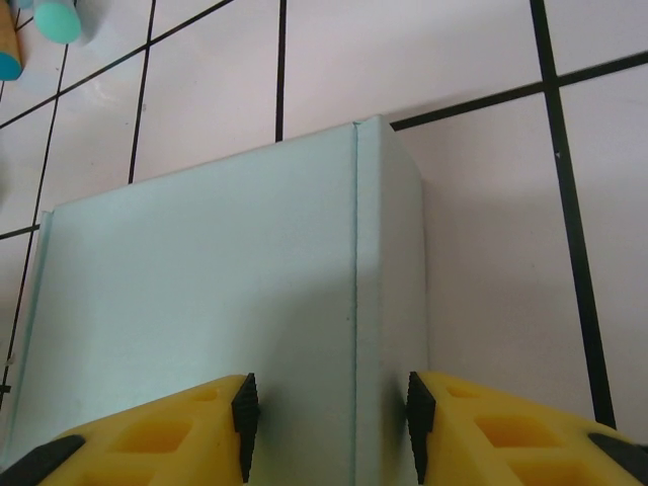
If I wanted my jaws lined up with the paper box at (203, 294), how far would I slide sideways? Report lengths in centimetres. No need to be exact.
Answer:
Left: 4 cm
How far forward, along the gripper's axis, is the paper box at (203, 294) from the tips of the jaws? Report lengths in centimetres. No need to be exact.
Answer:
Around 3 cm
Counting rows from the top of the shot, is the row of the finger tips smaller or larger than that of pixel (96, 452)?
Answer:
Smaller
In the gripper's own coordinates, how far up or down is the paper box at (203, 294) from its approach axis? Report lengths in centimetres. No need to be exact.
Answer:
Up: 1 cm
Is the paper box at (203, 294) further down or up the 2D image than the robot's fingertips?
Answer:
Up
